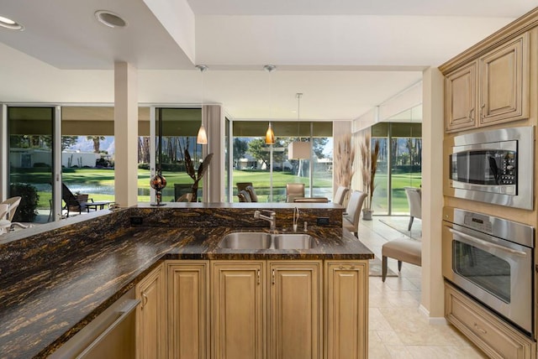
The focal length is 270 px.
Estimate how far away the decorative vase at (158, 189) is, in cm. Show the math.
Endpoints: (158, 173), (158, 206)
Real size ≈ 31.4 cm
Apparent size = 206 − 173 = 33 px
Depth = focal length × real size / apparent size = 270 × 31.4 / 33 = 256.9 cm
